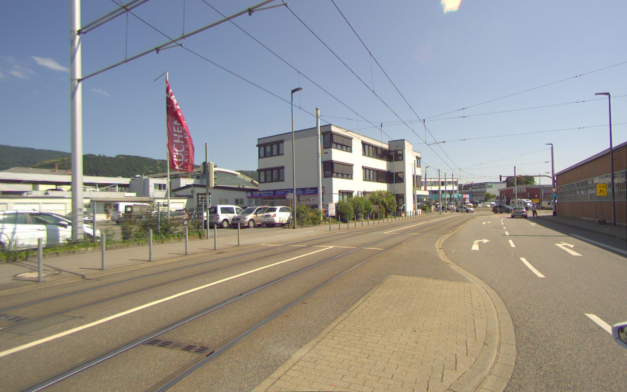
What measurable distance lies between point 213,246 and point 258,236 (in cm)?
359

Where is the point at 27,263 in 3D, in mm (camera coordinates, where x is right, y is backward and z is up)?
(-7531, -8386, -1625)

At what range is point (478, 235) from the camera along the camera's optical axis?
1620cm

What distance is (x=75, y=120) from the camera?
35.1 feet

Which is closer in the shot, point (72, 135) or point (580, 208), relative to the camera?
point (72, 135)

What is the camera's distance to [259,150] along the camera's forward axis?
153 ft

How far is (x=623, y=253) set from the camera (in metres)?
10.2

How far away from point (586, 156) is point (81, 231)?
37.5 m

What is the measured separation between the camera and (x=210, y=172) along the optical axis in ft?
49.1

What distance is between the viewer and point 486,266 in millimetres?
8139

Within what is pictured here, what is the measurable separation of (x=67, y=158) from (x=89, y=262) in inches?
150

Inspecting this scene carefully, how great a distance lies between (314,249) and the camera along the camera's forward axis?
10980 mm

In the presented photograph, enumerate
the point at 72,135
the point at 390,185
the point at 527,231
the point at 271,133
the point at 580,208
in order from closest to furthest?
1. the point at 72,135
2. the point at 527,231
3. the point at 580,208
4. the point at 271,133
5. the point at 390,185

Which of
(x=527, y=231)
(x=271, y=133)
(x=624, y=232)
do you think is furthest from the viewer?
(x=271, y=133)

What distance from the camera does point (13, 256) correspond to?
8931mm

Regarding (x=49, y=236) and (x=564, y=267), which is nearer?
(x=564, y=267)

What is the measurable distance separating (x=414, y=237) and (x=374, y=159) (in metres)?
35.7

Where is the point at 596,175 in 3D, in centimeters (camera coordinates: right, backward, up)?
(2354, -2700, 181)

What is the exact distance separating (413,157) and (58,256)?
2292 inches

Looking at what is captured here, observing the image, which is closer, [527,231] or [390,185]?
[527,231]

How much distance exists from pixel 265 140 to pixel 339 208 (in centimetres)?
2023

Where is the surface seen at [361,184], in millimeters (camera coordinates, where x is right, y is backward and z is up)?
(6470, -45497, 1917)

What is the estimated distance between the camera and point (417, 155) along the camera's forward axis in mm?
62406
